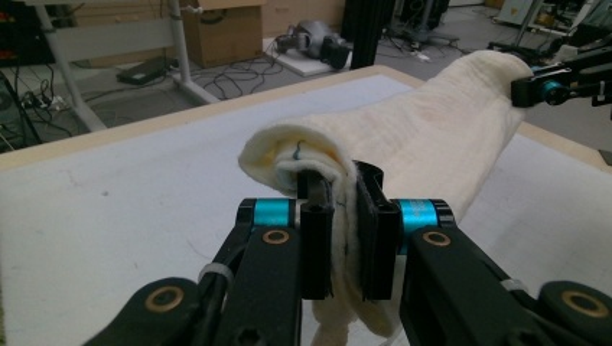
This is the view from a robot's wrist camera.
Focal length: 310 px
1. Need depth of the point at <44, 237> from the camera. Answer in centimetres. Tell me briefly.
The depth of the point at <44, 237> is 26.2 cm.
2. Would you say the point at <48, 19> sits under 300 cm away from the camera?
yes
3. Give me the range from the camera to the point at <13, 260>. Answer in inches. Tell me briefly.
Looking through the camera, the point at <13, 260> is about 9.6 in away.
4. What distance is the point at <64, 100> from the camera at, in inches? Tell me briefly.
The point at <64, 100> lies at roughly 66.5 in from the camera.
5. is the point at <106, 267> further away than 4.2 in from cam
yes
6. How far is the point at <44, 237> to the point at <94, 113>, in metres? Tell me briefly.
Measured in 3D, the distance from the point at <44, 237> to the point at <94, 113> is 1.743 m.
